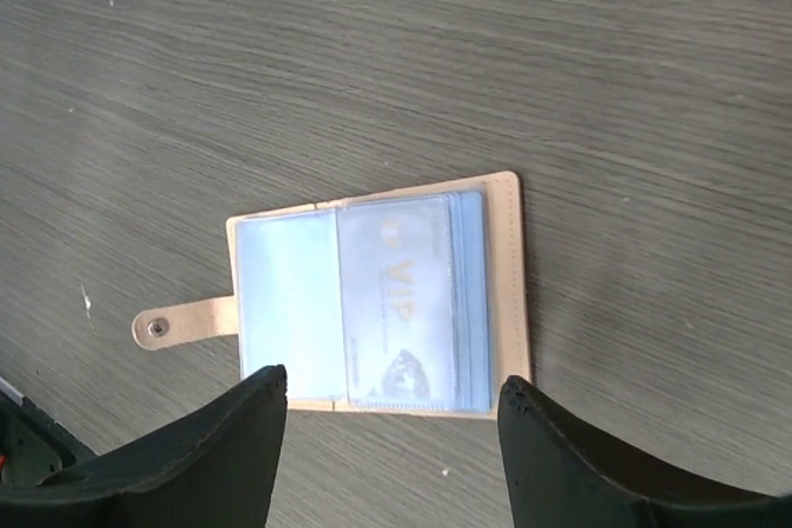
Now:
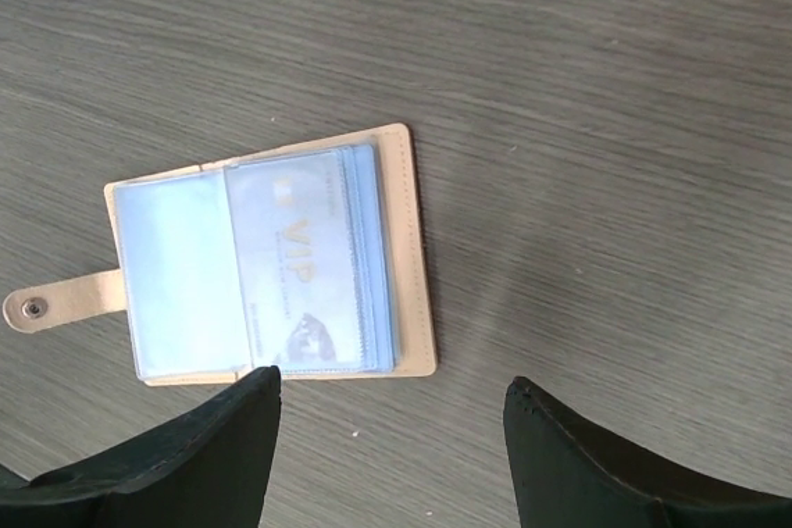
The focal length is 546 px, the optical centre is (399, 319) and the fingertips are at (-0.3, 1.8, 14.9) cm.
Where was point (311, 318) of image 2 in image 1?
[408, 355]
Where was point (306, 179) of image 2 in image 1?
[413, 222]
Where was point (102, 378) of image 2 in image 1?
[207, 396]
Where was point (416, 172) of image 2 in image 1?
[523, 219]
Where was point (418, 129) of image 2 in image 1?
[529, 178]
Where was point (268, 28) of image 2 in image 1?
[388, 79]
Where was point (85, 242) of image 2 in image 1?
[205, 269]
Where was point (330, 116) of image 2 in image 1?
[441, 162]
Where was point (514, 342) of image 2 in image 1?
[617, 394]
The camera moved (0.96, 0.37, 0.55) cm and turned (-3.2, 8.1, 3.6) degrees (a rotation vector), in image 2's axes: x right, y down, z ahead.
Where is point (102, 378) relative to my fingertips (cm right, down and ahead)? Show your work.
In image 1: (207, 396)
Lens distortion: small, but the shift is too small to rely on once the turn is undone
Depth ≈ 29.7 cm
Right of the camera ≈ -16.3 cm
Down from the camera ≈ 3.3 cm
Offset = (right, down, depth) - fingertips = (-16.3, 3.3, 29.7) - (-0.3, 1.8, 14.9) = (-16.0, 1.5, 14.8) cm
Between the fingers? no
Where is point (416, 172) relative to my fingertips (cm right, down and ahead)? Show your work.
In image 1: (523, 219)
Lens distortion: small
Without the rotation = (523, 219) rotated by (3.2, -8.1, -3.6) degrees = (438, 184)
Shift in x = 438 - 416 = 22 px
Pixels from centre = 438 - 399 = 39 px
Depth = (focal length · move right - pixels from centre · move ahead) / shift = (546 · 0.96 - 39 · 0.55) / 22 = (524.16 - 21.45) / 22 = 502.71 / 22 = 22.9 cm
Right of the camera = (x - centre x) · depth / focal length = (416 - 399) · 22.9 / 546 = 0.7 cm
Down from the camera = (y - centre y) · depth / focal length = (172 - 319) · 22.9 / 546 = -6.2 cm
Offset = (right, down, depth) - fingertips = (0.7, -6.2, 22.9) - (-0.3, 1.8, 14.9) = (1.0, -8.0, 8.0) cm
Between the fingers? no
